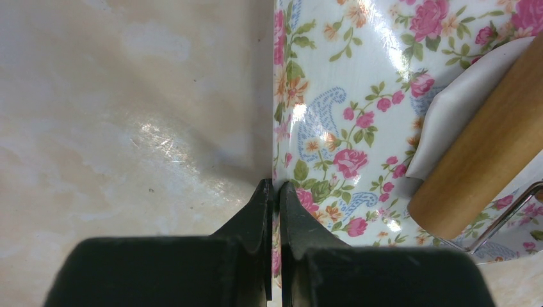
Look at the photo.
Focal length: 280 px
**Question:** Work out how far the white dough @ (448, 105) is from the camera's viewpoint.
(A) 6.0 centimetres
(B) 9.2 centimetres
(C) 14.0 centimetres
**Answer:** C

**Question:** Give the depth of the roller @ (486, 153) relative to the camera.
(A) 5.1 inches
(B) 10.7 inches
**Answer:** A

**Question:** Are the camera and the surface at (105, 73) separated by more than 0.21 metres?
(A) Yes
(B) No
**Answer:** B

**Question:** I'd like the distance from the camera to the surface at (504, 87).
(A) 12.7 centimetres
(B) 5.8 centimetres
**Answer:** A

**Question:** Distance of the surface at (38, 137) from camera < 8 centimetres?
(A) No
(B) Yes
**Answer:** A

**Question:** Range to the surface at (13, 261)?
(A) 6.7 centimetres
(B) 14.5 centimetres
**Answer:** B

